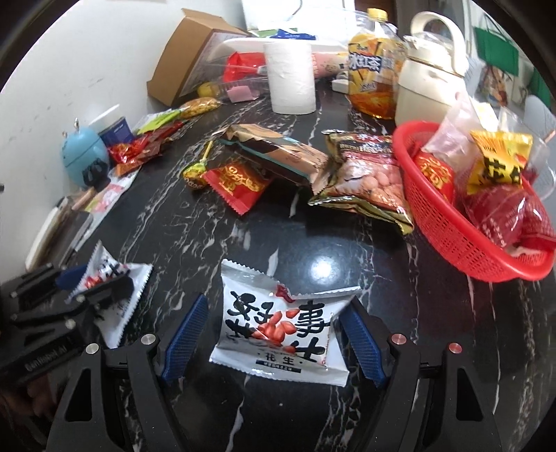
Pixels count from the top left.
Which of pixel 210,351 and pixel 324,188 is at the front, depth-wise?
pixel 210,351

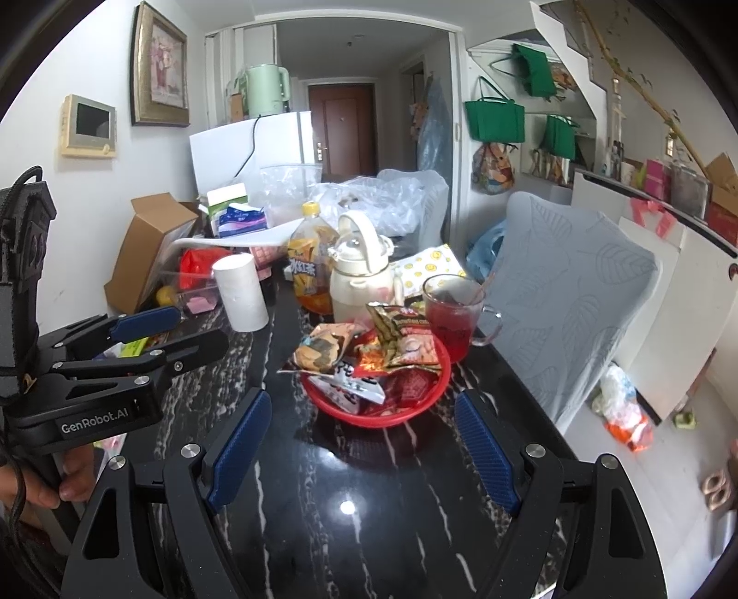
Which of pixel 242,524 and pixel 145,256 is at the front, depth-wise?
pixel 242,524

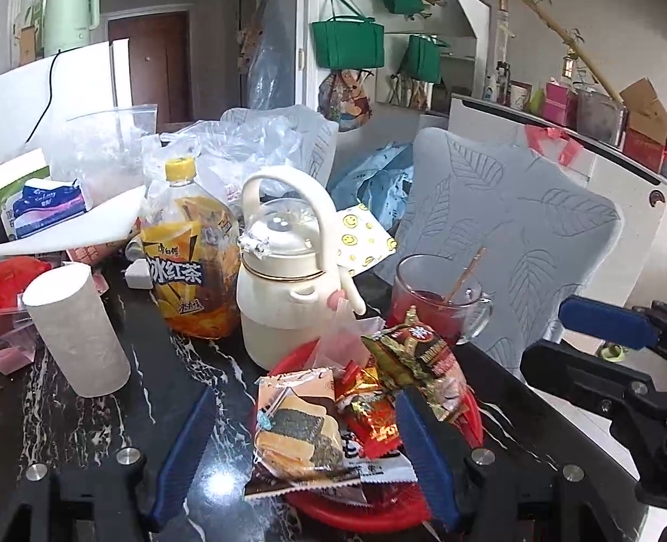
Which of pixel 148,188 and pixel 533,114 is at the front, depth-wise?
pixel 148,188

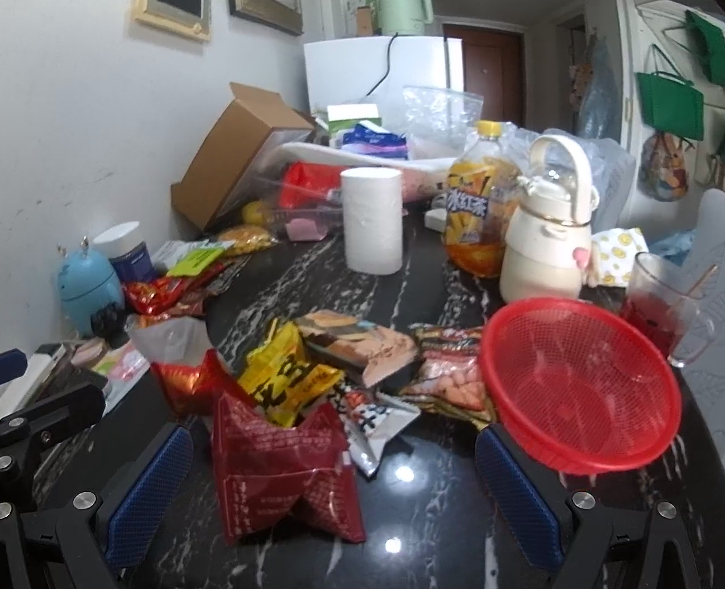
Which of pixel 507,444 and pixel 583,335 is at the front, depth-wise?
pixel 507,444

